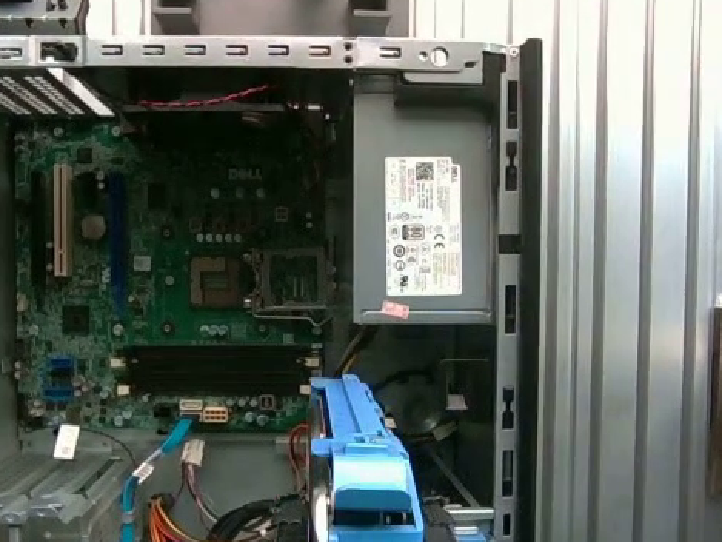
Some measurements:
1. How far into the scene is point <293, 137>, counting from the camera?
479 mm
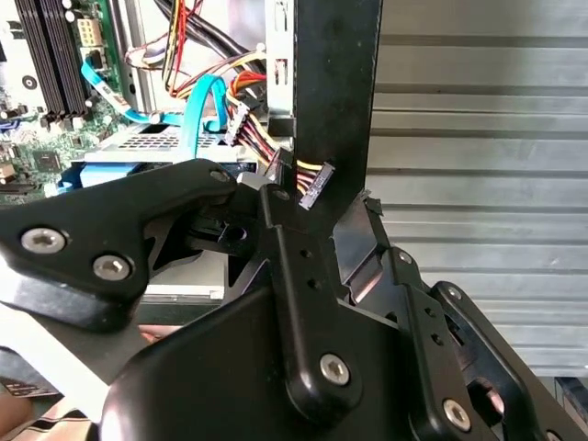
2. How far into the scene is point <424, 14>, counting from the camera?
306 mm
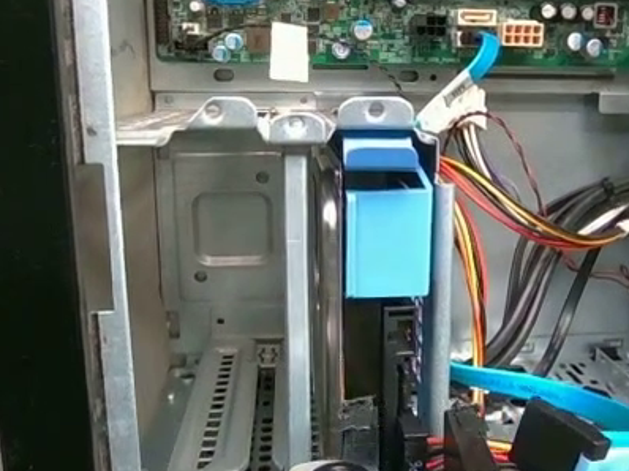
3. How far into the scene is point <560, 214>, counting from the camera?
259 mm
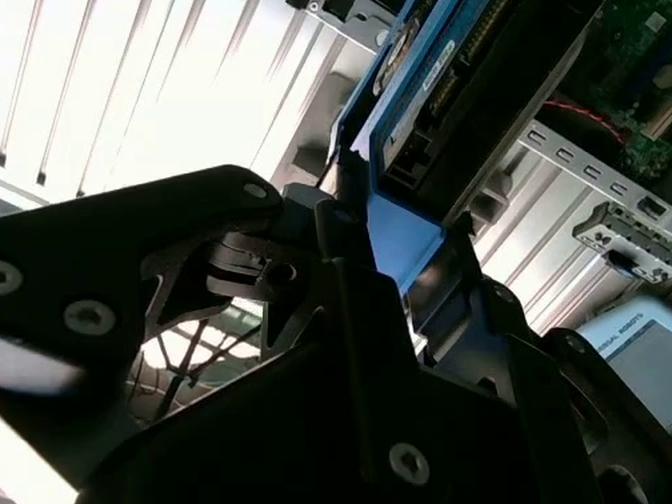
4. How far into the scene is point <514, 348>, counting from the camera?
96 mm
